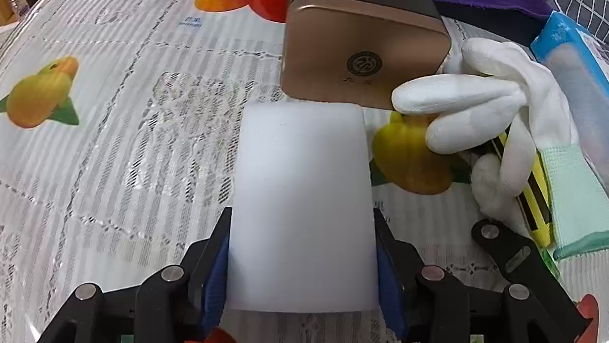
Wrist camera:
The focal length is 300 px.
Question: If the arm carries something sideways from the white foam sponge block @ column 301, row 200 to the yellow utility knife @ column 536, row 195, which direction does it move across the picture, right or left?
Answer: right

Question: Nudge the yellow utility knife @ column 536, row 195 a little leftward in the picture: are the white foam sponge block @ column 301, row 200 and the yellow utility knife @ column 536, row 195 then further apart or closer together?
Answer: closer together

